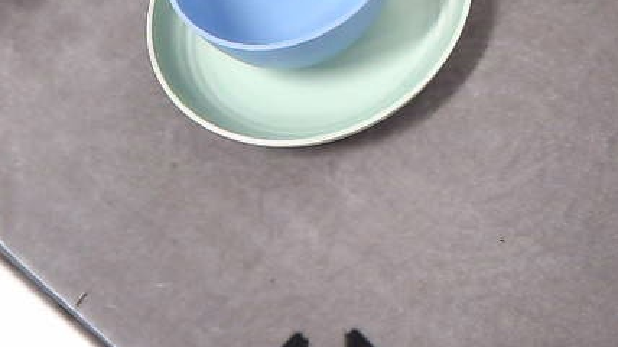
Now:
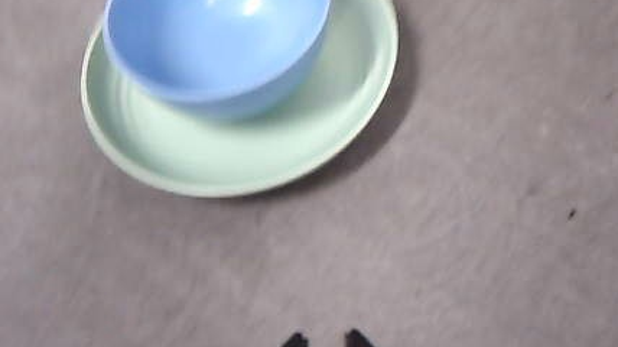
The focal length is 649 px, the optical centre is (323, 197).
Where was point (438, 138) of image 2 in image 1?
[519, 75]
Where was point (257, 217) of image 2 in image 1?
[330, 166]
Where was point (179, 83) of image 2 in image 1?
[243, 31]
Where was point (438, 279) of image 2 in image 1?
[523, 225]
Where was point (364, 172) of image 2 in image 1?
[441, 115]
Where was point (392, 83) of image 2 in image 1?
[468, 18]
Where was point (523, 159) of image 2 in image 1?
[614, 94]
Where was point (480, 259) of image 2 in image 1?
[568, 203]
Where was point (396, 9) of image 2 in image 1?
out of view
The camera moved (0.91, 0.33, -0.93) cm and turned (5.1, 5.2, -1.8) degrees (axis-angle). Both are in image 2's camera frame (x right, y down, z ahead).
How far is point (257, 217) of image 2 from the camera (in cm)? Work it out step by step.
Match in image 1: (330, 166)
Lens distortion: small
Without the rotation = (330, 166) rotated by (-5.1, -5.2, 1.8) degrees = (271, 223)
Disparity in x = 271 - 257 = 14 px
Pixels from centre = 271 - 323 = -52 px
Depth = (focal length * move right - pixels from centre * move ahead) / disparity = (649 * 0.91 - (-52) * (-0.93)) / 14 = (590.59 - 48.36) / 14 = 542.23 / 14 = 38.7 cm
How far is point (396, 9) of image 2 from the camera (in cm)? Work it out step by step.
Match in image 1: out of view, so can't triangulate
Depth by eye ~ 43.8 cm
